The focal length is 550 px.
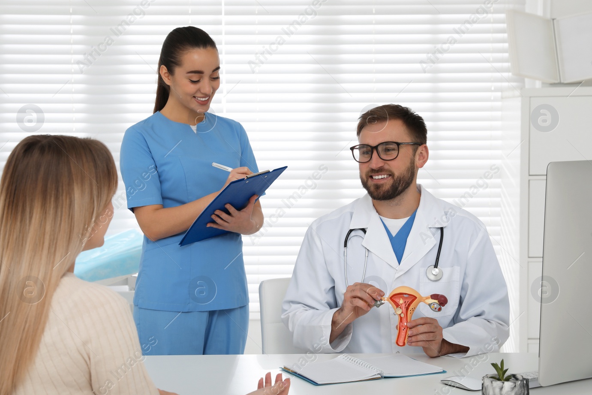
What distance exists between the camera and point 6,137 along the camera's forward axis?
3.21 meters

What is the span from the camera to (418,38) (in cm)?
330

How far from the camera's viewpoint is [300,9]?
128 inches

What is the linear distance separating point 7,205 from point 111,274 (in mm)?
2030

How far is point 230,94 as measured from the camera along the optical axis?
128 inches

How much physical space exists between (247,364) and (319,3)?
237 cm

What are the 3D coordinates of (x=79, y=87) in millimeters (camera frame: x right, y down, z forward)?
(-1261, -639, 3217)

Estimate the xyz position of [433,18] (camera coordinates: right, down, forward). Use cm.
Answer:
(81, -106, 330)

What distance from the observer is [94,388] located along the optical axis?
3.00ft

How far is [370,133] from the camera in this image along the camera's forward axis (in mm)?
1988

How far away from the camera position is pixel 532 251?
2.87 metres

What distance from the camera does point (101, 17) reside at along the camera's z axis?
3204 millimetres

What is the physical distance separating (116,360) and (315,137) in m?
2.48

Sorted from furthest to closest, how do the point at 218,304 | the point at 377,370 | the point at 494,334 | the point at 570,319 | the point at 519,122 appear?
the point at 519,122
the point at 218,304
the point at 494,334
the point at 377,370
the point at 570,319

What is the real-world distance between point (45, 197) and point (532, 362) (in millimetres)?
1344

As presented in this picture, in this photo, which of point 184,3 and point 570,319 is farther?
point 184,3

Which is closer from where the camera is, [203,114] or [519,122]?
[203,114]

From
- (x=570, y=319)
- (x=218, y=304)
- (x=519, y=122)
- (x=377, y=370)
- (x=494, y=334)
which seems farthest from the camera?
(x=519, y=122)

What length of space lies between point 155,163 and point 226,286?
52 cm

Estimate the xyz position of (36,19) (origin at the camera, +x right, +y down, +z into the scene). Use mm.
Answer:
(-1498, -1026, 3185)

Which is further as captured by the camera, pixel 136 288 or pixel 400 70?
pixel 400 70

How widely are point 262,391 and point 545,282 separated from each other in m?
0.62

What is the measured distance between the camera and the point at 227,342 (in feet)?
6.74
